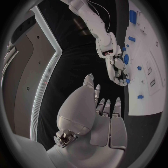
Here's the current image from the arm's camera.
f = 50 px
The depth of point 85,60 is 83.1cm.
A straight line from point 69,54 to point 86,52 would be 47.8cm long.
The z-distance from the camera to point 48,44 is 94.0cm.
The estimated distance from point 56,60 to point 48,44 is 49.8cm.
Looking through the camera, point 69,54 is about 107.4cm away.
Looking through the camera, point 104,81 is about 60.8cm away.
